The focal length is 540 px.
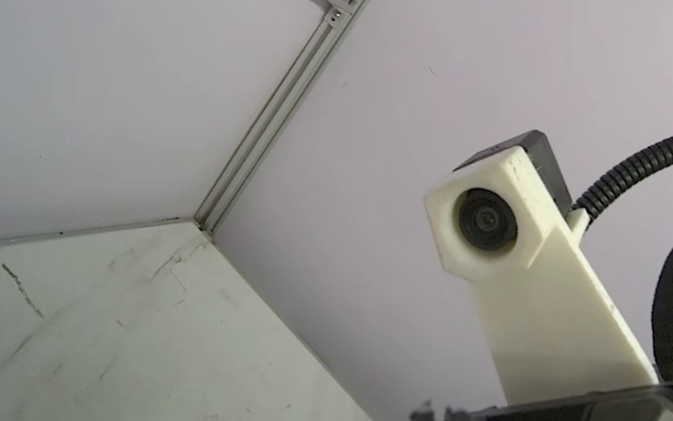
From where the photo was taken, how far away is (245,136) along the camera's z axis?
0.857 m

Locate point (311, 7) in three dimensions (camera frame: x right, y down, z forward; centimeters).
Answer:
(-3.1, -26.8, 75.4)

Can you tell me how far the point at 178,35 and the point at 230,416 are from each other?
0.384 metres

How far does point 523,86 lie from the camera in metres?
0.687

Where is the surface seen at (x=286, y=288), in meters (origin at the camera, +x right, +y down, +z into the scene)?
(-0.066, 0.105, 0.868)

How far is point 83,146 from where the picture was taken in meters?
0.644

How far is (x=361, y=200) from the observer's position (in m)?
0.805

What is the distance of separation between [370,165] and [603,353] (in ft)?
2.134

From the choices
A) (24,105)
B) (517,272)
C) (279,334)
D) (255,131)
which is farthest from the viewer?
(255,131)

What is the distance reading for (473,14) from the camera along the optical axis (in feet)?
2.324

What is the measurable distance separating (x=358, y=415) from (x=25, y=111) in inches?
19.32

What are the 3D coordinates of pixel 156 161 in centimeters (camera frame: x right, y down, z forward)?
(-22.1, -6.3, 75.0)

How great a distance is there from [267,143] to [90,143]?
26.5 centimetres

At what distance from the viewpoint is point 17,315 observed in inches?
22.68

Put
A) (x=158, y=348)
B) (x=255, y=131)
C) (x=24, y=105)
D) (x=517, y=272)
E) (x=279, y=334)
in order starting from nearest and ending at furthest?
1. (x=517, y=272)
2. (x=24, y=105)
3. (x=158, y=348)
4. (x=279, y=334)
5. (x=255, y=131)

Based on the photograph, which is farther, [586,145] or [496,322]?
[586,145]

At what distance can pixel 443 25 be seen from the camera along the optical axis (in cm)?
72.9

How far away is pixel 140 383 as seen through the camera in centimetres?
59.4

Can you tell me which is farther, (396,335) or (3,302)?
(396,335)

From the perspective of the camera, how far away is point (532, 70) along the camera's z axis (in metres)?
0.680

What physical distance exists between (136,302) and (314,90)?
1.160 feet

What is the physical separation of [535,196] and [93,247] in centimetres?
64.0

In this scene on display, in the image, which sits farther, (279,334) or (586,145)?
(279,334)
